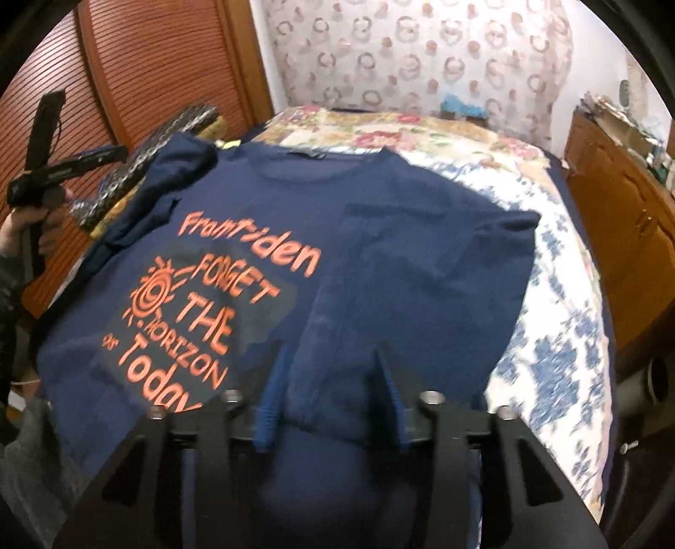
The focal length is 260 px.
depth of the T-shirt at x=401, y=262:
19 cm
